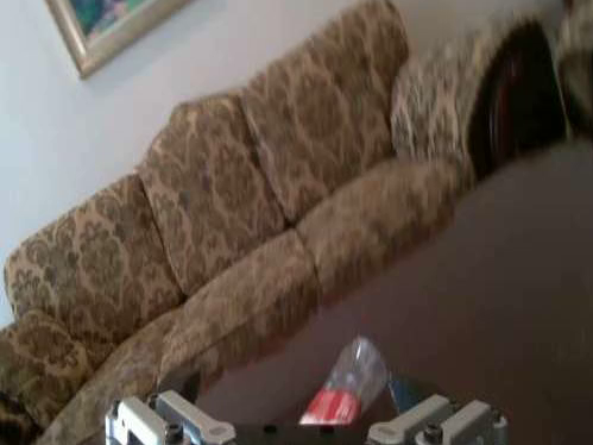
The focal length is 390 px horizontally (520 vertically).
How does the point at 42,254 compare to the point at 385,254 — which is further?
the point at 42,254

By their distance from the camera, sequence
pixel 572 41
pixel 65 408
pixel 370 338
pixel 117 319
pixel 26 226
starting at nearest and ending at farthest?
pixel 370 338, pixel 572 41, pixel 65 408, pixel 117 319, pixel 26 226

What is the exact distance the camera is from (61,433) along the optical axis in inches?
45.26

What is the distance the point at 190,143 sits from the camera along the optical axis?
1.704 m

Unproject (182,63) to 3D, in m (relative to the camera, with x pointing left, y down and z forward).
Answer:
(0.573, -0.592, 1.928)

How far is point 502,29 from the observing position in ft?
3.783

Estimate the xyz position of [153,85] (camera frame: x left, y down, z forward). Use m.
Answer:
(0.717, -0.515, 1.920)

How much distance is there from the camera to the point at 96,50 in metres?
1.853

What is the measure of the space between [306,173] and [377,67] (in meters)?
0.454

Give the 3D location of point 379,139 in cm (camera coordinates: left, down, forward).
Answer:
(-34.8, -26.1, 169.0)

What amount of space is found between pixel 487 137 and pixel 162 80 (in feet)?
4.855

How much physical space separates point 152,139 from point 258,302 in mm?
1135

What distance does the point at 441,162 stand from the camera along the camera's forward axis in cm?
125.1

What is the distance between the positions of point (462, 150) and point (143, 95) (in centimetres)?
149.3

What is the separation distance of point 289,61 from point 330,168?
40.1cm

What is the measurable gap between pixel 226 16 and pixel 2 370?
1.496 metres

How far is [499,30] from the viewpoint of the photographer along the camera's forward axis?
1.153 metres

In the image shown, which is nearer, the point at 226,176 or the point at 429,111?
the point at 429,111

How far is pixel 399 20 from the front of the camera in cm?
174.7

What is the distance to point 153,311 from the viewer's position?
1.641m

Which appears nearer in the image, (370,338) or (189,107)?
(370,338)

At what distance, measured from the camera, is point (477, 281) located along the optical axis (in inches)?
22.31

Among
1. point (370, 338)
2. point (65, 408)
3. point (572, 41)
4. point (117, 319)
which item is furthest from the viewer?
point (117, 319)
